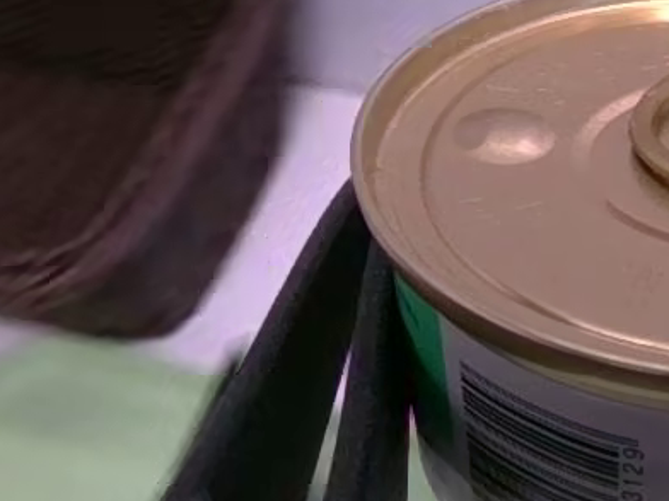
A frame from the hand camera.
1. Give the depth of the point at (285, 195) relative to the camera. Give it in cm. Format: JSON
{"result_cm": 53}
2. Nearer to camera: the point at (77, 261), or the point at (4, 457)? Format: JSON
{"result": "point at (77, 261)"}
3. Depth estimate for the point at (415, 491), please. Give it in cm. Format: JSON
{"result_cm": 41}
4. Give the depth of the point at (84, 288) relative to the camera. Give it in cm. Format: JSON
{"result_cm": 39}
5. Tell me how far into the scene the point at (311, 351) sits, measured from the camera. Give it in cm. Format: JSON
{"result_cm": 11}
